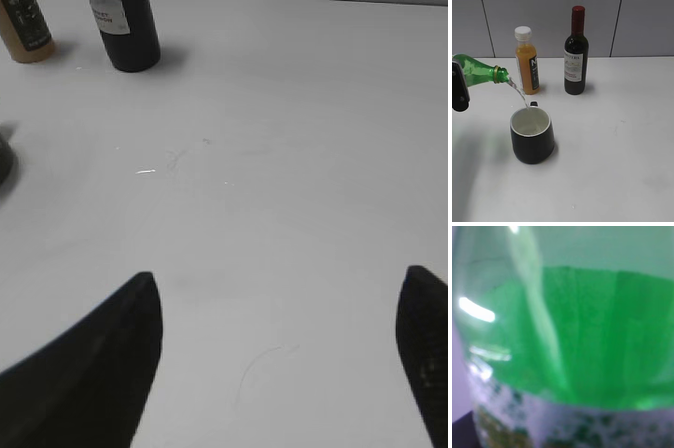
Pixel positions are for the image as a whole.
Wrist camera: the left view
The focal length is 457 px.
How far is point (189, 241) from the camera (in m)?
0.38
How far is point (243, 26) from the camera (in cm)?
58.8
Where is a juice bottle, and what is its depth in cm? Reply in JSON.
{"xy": [23, 31], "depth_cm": 51.0}
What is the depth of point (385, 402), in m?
0.30
